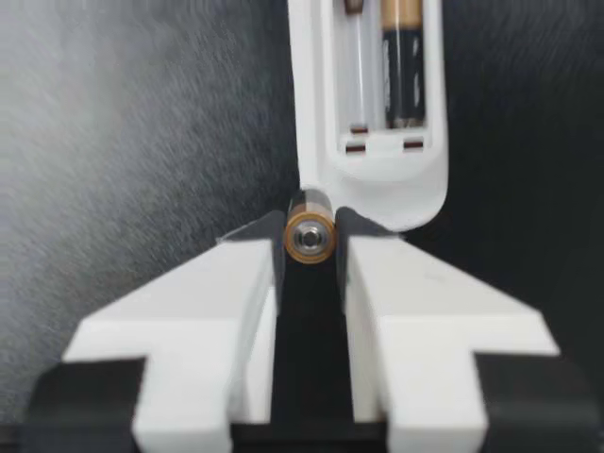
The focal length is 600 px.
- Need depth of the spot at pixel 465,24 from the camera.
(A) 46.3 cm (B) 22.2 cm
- B
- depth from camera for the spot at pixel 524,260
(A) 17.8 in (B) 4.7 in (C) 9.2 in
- C
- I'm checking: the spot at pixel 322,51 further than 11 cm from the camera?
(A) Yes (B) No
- A
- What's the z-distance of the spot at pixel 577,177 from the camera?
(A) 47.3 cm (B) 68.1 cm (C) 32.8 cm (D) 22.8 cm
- D
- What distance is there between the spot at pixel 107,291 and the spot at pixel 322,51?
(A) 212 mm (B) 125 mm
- B
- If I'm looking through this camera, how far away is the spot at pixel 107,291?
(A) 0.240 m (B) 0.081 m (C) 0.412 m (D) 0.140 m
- A
